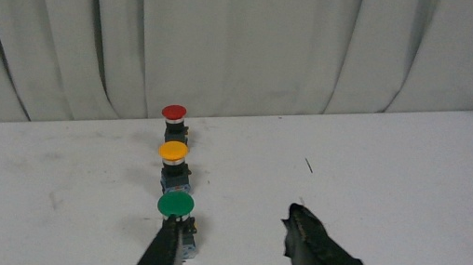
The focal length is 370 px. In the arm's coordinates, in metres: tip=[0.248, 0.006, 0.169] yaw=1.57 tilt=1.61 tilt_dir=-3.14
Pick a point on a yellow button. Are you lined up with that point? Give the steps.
Yellow button: at (172, 151)
Spot straight below the gripper: below the picture
Offset right in the picture ≈ -0.035 m
Offset up in the picture ≈ 0.332 m
Picture right, in the arm's axes = (cos(yaw), sin(yaw)) = (cos(1.57), sin(1.57)) = (0.001, 1.000)
Picture up, in the arm's axes = (-sin(yaw), cos(yaw)) = (-1.000, 0.001)
Move = offset right · picture right + offset up · picture up = -0.035 · (0.001, 1.000) + 0.332 · (-1.000, 0.001) = (-0.332, -0.035) m
Target = tip + move = (0.248, 0.006) + (-0.332, -0.035) = (-0.084, -0.029) m
Length of the move = √((-0.332)² + (-0.035)²) = 0.334 m
Lined up (within 0.02 m)? 0.334 ≥ 0.02, so no
